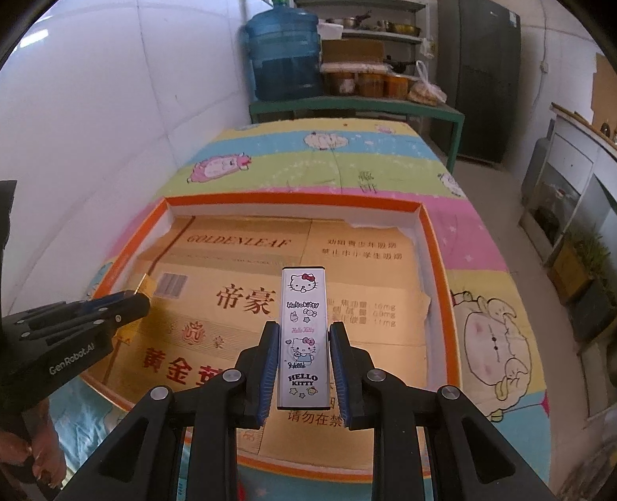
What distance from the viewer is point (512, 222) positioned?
1042 millimetres

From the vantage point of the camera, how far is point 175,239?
9.88 inches

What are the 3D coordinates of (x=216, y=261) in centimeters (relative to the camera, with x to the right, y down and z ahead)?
(-8.7, 1.0, 21.9)

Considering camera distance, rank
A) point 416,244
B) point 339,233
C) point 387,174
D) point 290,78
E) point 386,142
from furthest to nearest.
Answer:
point 290,78 > point 386,142 > point 387,174 > point 339,233 > point 416,244

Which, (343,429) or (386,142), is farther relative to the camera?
(386,142)

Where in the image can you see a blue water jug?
(285, 55)

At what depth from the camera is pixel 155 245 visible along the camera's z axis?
0.246 meters

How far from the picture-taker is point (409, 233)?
22.8cm

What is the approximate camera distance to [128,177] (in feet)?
0.989

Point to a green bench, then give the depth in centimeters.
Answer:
(350,106), 74.9 centimeters

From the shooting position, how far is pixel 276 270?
207 millimetres

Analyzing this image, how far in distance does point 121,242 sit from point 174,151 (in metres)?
0.235

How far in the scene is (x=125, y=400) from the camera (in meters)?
0.122

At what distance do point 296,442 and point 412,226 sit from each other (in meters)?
0.212

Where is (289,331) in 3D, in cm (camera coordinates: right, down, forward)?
(-0.9, 4.0, 11.6)

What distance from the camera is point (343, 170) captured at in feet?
1.123

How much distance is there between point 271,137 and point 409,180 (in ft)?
1.027

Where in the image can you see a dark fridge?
[479,74]

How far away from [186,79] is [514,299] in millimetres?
677

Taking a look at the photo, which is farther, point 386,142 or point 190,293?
point 386,142

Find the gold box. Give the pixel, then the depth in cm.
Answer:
(147, 286), 18.5 cm

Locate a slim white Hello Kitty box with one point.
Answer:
(304, 335)
